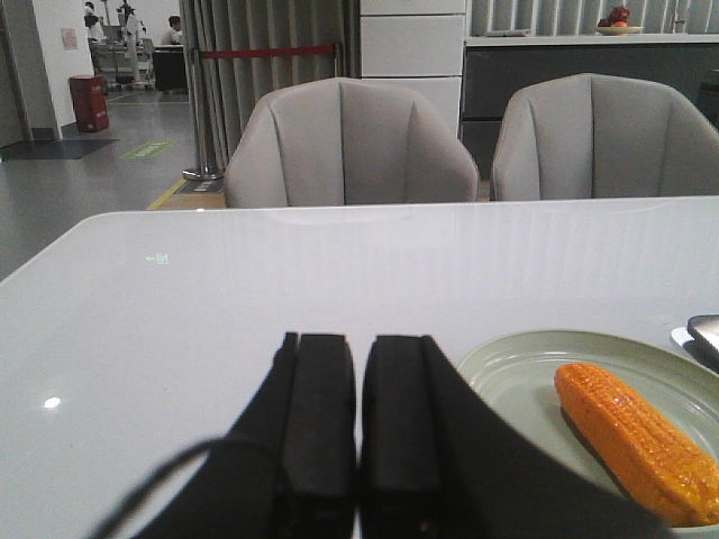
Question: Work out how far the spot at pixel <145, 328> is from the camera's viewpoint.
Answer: 53.7 cm

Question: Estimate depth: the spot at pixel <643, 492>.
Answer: 29.9 cm

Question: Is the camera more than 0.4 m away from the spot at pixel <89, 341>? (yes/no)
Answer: Yes

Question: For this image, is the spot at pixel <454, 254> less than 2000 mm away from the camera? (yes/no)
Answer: Yes

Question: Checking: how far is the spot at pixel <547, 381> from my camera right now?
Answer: 42.5 cm

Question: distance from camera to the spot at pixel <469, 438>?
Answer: 7.5 cm

